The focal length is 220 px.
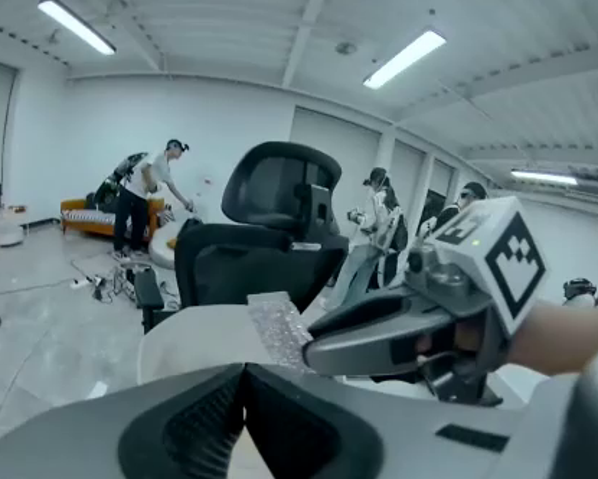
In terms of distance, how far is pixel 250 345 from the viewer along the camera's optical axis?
38.0cm

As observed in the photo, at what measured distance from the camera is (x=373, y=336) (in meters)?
0.137

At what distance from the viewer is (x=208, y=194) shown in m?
3.049

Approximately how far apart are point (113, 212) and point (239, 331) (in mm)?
3520

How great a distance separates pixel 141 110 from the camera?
2.490m

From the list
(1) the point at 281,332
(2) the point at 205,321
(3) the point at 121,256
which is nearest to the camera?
(1) the point at 281,332

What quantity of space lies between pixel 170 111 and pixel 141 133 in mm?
554

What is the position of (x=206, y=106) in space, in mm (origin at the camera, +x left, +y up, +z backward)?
(1264, 2032, -2784)

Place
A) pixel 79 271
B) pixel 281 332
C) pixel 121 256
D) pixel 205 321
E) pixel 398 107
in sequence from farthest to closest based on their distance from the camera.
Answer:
1. pixel 398 107
2. pixel 121 256
3. pixel 79 271
4. pixel 205 321
5. pixel 281 332

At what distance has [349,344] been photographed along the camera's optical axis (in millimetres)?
139

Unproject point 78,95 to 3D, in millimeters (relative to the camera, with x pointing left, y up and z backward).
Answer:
(3349, 2518, -2035)

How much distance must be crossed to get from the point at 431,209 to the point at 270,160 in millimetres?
4696

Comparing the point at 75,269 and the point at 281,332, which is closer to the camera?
the point at 281,332

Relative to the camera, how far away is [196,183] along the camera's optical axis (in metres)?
2.974

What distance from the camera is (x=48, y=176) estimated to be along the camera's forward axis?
6.904ft

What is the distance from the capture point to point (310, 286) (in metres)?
0.689

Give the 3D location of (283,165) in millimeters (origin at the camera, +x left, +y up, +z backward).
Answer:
(30, 159, -457)

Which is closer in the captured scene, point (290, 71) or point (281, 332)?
point (281, 332)

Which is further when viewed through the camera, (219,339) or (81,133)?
(81,133)

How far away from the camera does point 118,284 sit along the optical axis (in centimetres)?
156.9

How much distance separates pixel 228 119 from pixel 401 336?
3.522m

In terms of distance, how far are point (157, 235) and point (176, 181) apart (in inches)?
37.98

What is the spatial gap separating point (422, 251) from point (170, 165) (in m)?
3.483
